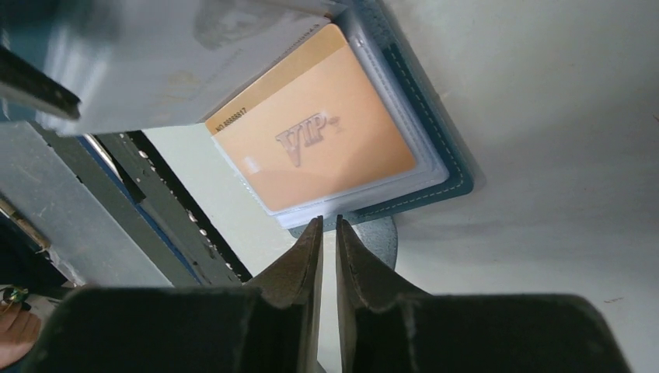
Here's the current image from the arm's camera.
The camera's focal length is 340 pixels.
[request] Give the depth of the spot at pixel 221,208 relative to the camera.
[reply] About 8.5 in from the camera.
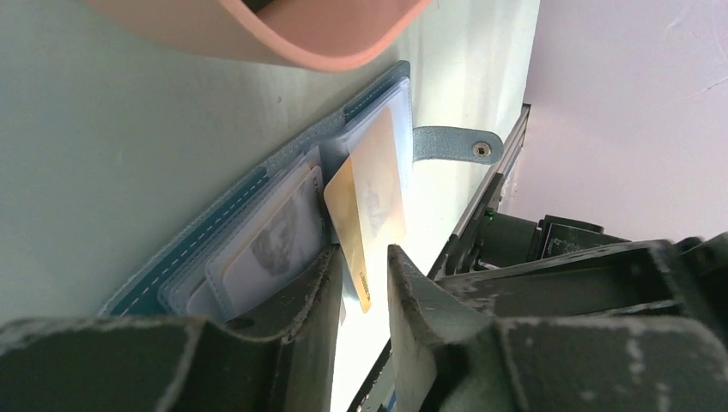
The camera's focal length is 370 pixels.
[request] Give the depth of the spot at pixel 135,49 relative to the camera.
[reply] About 2.9 in from the camera.
